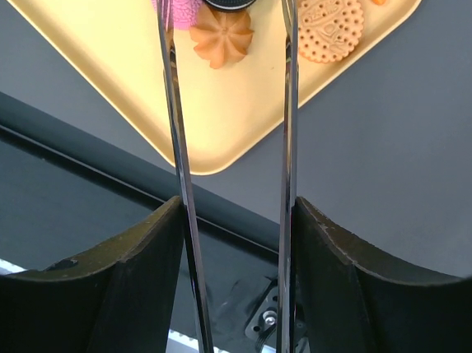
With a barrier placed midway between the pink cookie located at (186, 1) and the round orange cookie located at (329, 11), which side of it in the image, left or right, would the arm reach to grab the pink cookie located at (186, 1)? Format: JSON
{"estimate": "left"}
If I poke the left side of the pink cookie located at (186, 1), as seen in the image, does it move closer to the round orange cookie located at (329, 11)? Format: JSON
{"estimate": "yes"}
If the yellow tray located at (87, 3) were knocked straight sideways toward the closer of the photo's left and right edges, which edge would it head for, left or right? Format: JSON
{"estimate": "left"}
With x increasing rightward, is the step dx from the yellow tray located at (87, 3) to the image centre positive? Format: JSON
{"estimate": "yes"}
